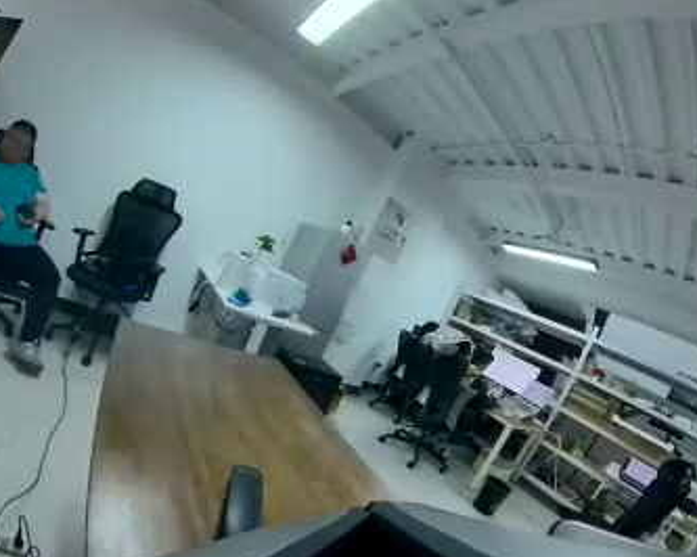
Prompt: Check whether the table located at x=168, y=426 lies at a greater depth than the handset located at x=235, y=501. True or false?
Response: true

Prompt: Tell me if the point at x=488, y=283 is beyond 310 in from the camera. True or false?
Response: false

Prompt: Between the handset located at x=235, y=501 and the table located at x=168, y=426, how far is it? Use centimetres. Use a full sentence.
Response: The vector from the table located at x=168, y=426 to the handset located at x=235, y=501 has a length of 23.4 cm.

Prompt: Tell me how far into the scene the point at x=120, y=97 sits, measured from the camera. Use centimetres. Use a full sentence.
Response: From the lens, the point at x=120, y=97 is about 175.9 cm away.

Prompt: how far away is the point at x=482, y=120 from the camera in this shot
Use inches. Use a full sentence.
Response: From the lens, the point at x=482, y=120 is about 88.9 in away.

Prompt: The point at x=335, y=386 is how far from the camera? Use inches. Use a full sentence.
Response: The range from the camera to the point at x=335, y=386 is 81.1 in.

